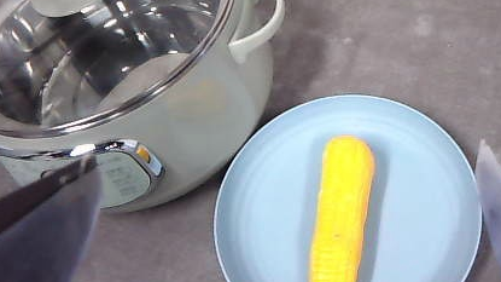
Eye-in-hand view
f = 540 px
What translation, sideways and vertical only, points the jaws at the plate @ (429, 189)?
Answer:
Right: 10.6 centimeters, down: 17.0 centimeters.
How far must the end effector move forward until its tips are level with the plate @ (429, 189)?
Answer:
Roughly 24.3 centimeters.
